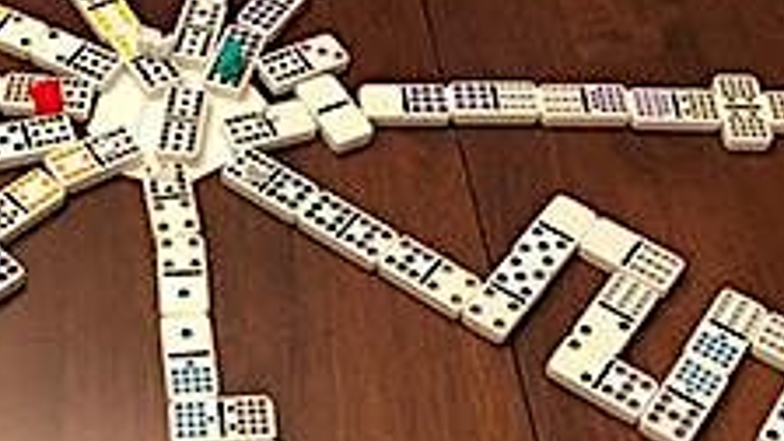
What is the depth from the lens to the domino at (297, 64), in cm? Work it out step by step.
Edges: (257, 81), (345, 46)
Actual size across the view ≈ 6.3 cm
Size in the image = sqrt((345 - 257)^2 + (81 - 46)^2) = 95 px
Focal length ≈ 1910 px
Distance from the camera = focal length * actual size / size in the image = 1910 * 6.3 / 95 = 126.7 cm
